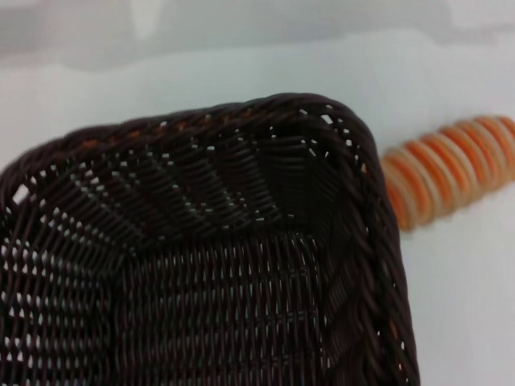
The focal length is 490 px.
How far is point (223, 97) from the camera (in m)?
0.437
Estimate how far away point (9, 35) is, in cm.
46.8
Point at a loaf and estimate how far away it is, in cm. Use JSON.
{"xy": [438, 182], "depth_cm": 36.3}
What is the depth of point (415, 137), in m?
0.409
